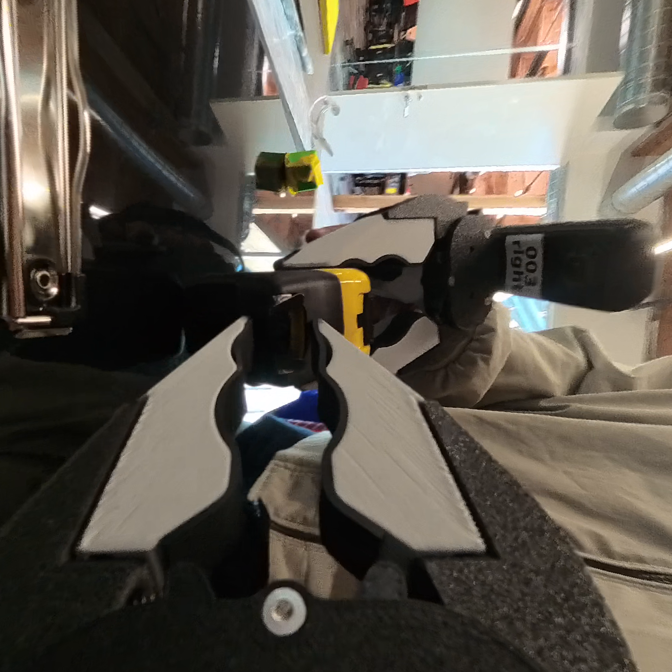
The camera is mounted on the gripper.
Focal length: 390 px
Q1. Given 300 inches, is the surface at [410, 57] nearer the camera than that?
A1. yep

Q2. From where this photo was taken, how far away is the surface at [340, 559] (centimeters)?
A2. 7 centimeters

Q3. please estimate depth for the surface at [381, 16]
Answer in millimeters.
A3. 4850 millimeters

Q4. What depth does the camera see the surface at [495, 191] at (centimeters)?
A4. 485 centimeters

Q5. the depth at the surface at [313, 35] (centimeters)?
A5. 45 centimeters

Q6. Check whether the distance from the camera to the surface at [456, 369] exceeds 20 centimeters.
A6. yep

